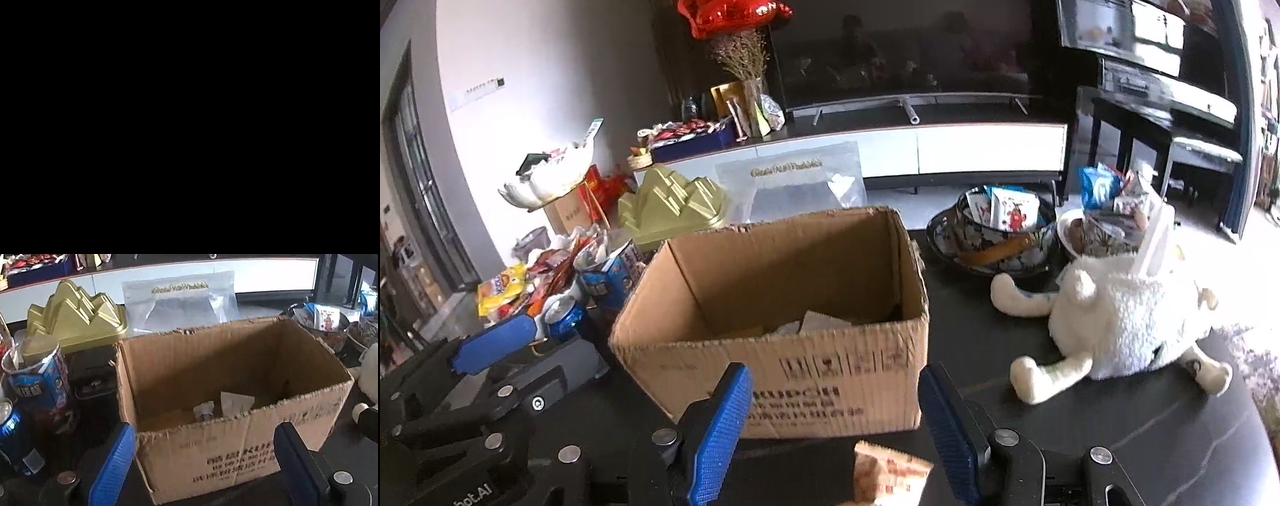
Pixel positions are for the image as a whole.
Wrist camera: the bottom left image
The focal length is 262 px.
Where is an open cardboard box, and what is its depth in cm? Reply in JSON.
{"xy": [229, 453], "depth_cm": 24.3}
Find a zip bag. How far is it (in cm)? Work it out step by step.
Location: (182, 305)
Endpoints: (126, 308), (235, 297)
Size in pixels = sqrt((235 - 126)^2 + (308 - 297)^2) = 110 px
Actual size ≈ 20.1 cm
Depth = focal length * actual size / size in pixels = 262 * 20.1 / 110 = 47.9 cm
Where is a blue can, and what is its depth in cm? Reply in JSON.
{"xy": [12, 437], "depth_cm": 25.1}
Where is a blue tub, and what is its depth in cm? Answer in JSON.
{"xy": [41, 377], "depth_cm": 29.8}
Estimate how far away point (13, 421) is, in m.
0.255
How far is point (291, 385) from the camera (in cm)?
37.2
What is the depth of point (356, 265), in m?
1.616
